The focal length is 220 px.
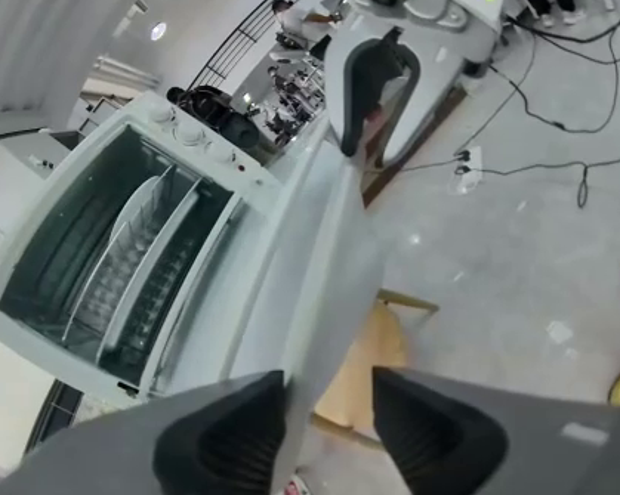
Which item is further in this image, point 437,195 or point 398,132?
point 437,195

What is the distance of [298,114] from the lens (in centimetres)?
507.8

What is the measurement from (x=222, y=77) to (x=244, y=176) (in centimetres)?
688.0

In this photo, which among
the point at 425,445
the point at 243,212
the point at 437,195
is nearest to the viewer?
the point at 425,445

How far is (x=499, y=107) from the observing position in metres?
0.878

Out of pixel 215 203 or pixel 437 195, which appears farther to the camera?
pixel 437 195

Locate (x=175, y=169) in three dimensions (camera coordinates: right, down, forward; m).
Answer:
(-0.219, -0.129, 0.330)

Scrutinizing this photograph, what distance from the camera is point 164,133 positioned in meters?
0.296

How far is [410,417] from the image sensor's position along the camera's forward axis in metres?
0.066

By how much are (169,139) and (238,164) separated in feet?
0.381

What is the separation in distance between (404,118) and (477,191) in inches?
36.16

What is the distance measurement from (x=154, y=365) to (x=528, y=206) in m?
1.043

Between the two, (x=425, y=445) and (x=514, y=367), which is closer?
(x=425, y=445)

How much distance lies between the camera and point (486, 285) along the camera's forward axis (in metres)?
0.590

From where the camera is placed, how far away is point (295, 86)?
14.800ft

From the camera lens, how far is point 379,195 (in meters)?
1.385

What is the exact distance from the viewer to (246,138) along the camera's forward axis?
6.926 feet

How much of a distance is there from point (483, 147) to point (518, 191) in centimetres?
37.3

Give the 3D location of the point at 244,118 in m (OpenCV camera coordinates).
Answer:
(-0.645, -1.266, 2.022)

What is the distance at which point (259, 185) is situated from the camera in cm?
37.1

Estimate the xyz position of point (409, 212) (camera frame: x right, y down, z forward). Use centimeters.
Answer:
(50.5, -18.7, 108.0)

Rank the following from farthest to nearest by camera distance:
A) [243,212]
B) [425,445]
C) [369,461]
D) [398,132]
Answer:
[369,461] > [243,212] > [398,132] > [425,445]

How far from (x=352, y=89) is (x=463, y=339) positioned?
2.364 feet
